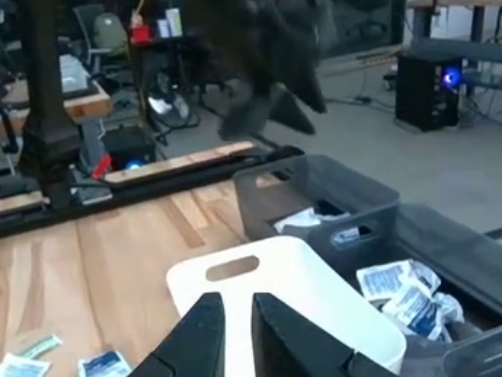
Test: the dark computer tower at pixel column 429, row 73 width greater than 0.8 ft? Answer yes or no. Yes.
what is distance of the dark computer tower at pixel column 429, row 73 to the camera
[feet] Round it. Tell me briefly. That's 10 ft.
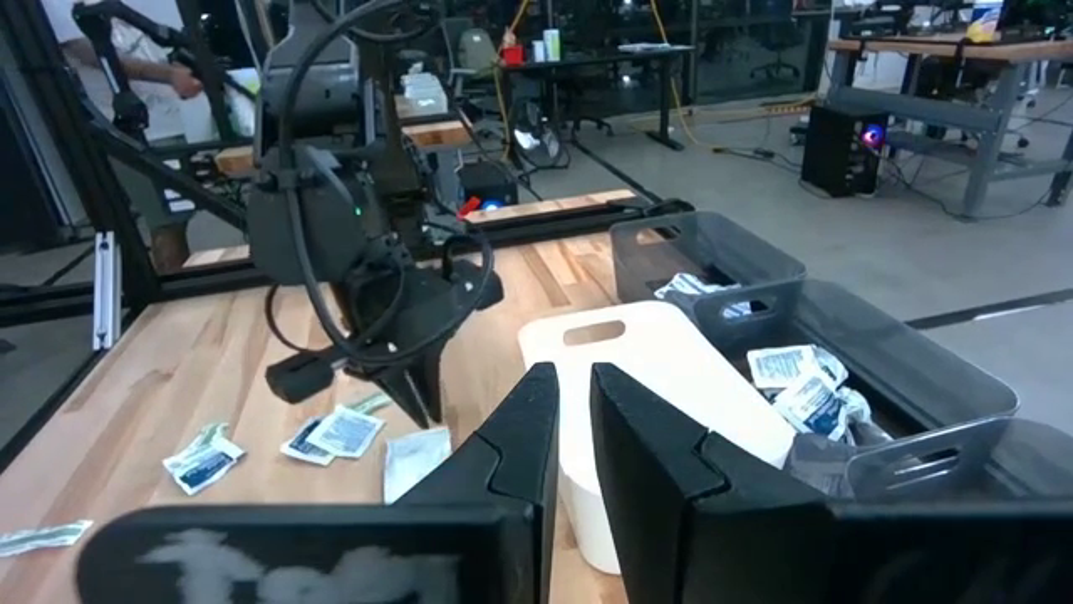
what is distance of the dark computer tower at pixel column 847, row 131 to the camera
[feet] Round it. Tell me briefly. That's 10 ft.
